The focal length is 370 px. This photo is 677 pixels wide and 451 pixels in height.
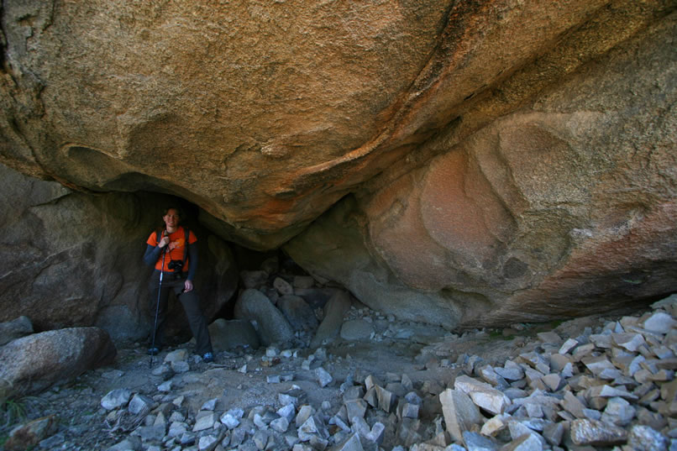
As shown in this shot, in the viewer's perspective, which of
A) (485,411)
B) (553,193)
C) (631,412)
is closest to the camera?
(631,412)

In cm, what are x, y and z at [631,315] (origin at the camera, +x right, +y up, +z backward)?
(164, -50, -209)

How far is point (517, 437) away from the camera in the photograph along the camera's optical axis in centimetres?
130

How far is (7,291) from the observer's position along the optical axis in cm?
248

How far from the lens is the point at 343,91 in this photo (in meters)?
1.63

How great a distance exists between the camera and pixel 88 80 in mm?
1573

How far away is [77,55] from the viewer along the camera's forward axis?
1.48m

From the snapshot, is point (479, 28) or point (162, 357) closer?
point (479, 28)

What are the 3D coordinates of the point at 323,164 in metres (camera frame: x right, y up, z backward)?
(-0.08, 0.35, -2.15)

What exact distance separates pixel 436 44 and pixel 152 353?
276 centimetres

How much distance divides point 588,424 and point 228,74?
1831mm

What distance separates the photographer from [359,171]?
238 cm

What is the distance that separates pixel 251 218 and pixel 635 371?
7.68 feet

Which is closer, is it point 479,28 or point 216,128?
point 479,28

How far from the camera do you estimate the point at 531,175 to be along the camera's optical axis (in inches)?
75.2

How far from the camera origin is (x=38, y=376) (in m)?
2.03

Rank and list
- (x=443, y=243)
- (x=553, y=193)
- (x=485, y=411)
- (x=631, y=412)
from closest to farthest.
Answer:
(x=631, y=412) < (x=485, y=411) < (x=553, y=193) < (x=443, y=243)

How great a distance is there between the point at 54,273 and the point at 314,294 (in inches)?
93.4

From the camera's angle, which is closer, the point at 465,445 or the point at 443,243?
the point at 465,445

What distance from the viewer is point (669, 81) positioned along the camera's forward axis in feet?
4.84

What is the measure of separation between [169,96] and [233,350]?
229 centimetres

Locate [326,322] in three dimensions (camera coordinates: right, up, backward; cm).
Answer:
(-12, -96, -368)

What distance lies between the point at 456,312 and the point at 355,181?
1285mm
